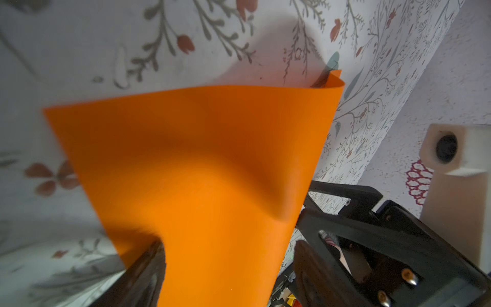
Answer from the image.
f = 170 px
Query: How much should the hand move up or down, in its own frame, to line up with the orange paper sheet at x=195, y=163? No need to be exact.
Result: 46 millimeters up
Query: The orange paper sheet sideways from the fingers: how far? No need to be exact.
Result: 16 millimeters left
Query: In this picture, how far from the camera is the orange paper sheet? No need to be exact.
Result: About 83 millimeters
